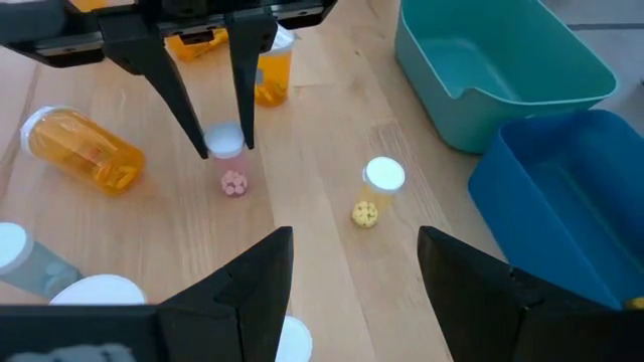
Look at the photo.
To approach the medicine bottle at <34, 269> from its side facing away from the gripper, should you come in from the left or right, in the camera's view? Left
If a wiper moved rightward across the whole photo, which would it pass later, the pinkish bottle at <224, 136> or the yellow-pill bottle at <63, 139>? The pinkish bottle
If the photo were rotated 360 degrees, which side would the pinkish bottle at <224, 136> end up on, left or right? Left
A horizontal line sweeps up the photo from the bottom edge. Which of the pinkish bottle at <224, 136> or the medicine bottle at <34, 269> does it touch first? The medicine bottle
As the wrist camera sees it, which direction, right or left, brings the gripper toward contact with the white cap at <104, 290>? Left
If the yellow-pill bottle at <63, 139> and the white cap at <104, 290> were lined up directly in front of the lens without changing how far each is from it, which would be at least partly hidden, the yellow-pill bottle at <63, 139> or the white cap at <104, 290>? The yellow-pill bottle
